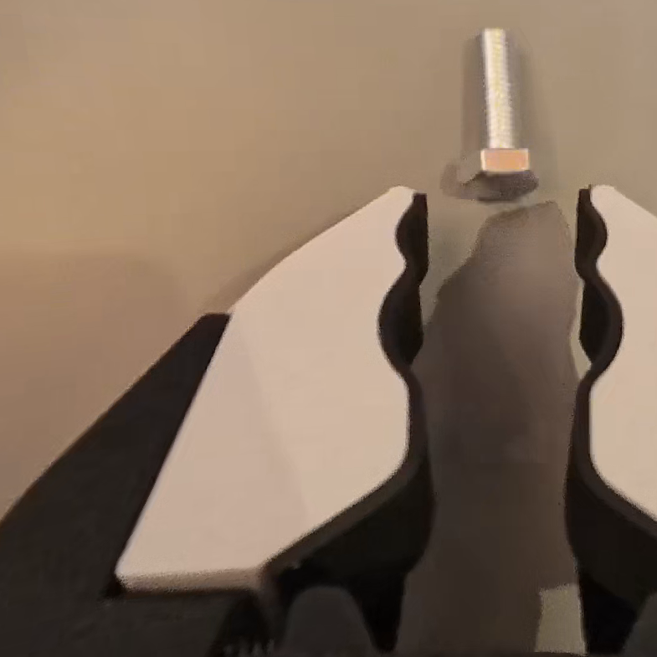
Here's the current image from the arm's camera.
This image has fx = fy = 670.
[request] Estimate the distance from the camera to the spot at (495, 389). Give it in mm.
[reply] 148 millimetres
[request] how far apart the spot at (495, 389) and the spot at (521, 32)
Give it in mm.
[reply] 85 millimetres
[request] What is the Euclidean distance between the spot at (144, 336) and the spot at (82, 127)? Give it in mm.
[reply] 49 millimetres
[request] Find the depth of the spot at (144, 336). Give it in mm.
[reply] 161 millimetres
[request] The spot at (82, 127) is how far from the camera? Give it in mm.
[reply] 164 millimetres
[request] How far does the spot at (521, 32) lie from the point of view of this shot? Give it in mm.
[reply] 149 millimetres
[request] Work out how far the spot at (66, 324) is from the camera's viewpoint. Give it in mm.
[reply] 163 millimetres
